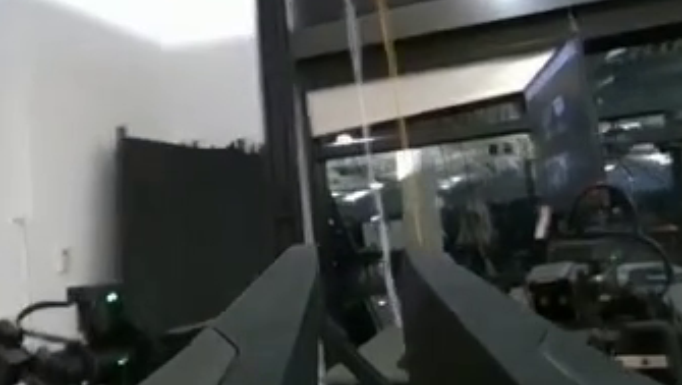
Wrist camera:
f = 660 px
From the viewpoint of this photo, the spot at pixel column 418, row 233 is 12.6 feet away.
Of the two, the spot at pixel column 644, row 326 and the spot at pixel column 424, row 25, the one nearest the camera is the spot at pixel column 644, row 326.
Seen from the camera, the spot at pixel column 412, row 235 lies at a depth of 12.7 feet.
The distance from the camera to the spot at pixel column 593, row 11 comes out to 10.9 feet.
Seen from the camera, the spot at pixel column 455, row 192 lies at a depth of 12.7 feet.
